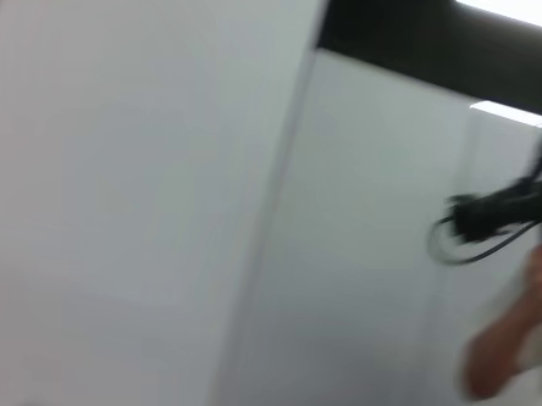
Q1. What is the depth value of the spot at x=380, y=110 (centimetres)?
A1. Roughly 147.9 centimetres from the viewpoint.

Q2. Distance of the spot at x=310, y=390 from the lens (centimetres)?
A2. Roughly 136.2 centimetres from the viewpoint.

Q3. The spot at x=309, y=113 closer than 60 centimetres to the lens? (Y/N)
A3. N

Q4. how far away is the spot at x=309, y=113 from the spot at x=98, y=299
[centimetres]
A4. Estimated: 71.3 centimetres.

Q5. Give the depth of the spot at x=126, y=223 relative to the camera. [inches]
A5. 34.6 inches from the camera.

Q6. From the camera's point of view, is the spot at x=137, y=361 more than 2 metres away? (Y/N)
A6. N

